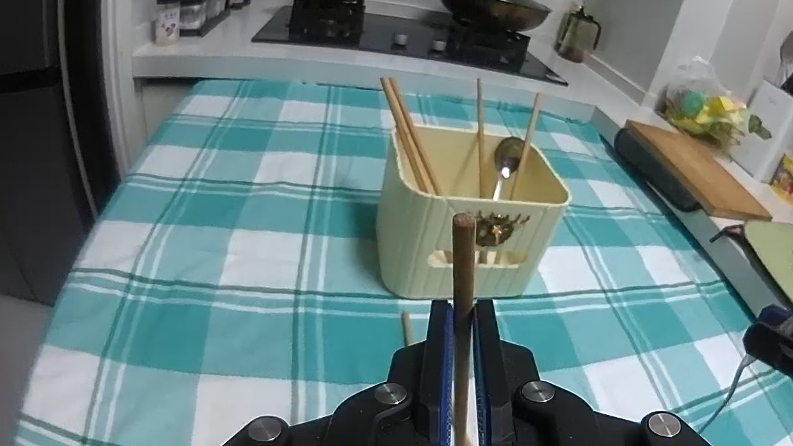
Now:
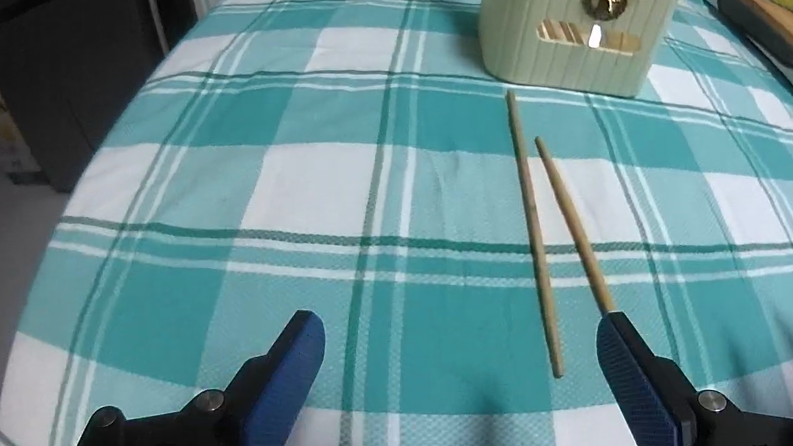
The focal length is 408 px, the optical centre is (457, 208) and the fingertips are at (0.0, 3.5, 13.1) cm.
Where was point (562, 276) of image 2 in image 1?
out of view
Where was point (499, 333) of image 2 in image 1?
out of view
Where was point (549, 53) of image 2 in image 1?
[439, 274]
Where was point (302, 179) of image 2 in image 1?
[233, 412]
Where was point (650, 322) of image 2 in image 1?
out of view
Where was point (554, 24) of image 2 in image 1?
[443, 252]
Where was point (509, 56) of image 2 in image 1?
[404, 277]
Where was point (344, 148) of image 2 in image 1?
[264, 383]
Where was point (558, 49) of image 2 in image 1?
[448, 271]
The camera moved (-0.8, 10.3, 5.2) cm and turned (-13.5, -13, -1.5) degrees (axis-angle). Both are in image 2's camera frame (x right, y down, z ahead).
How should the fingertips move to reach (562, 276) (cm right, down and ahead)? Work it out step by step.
In image 1: out of view, so can't triangulate
Depth by eye ~ 22.3 cm
Right of the camera ~ 5.9 cm
Down from the camera ~ 3.8 cm
From the fingertips = (right, down, depth) - fingertips = (5.9, 3.8, 22.3) - (0.0, 3.5, 13.1) = (5.9, 0.3, 9.2) cm
Is that point where the fingertips would close? no
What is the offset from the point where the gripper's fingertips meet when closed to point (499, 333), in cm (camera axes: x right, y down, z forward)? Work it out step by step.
In image 1: out of view, so can't triangulate
Depth by eye ~ 19.8 cm
Right of the camera ~ 2.1 cm
Down from the camera ~ 6.3 cm
From the fingertips = (right, down, depth) - fingertips = (2.1, 6.3, 19.8) - (0.0, 3.5, 13.1) = (2.1, 2.8, 6.7) cm
Is that point where the fingertips would close? no
